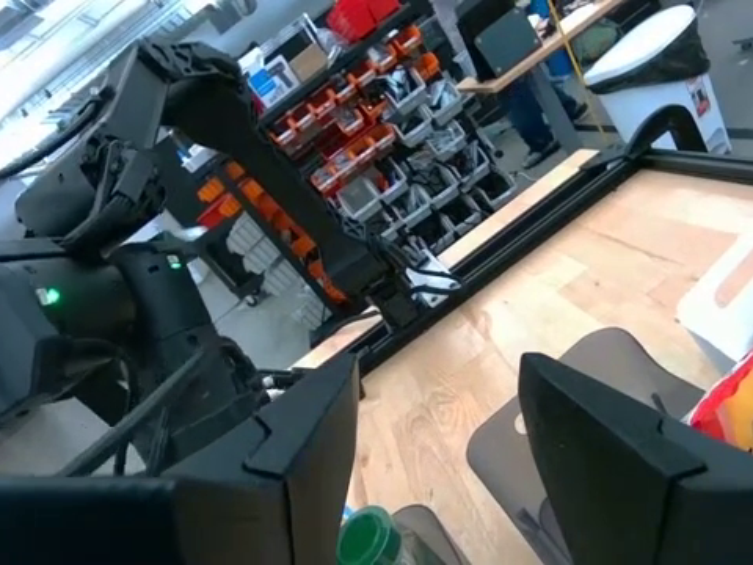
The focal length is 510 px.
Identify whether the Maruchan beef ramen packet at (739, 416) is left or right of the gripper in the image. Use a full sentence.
In this image, the Maruchan beef ramen packet at (739, 416) sits on the gripper's right.
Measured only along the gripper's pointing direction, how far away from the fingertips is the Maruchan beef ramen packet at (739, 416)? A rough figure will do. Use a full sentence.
In the gripper's forward direction, the gap from the tips to the Maruchan beef ramen packet at (739, 416) measures 7 cm.
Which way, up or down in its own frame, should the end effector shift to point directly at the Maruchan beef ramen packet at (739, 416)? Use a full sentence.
To aim directly at the Maruchan beef ramen packet at (739, 416), the end effector must shift, in its own frame, down.
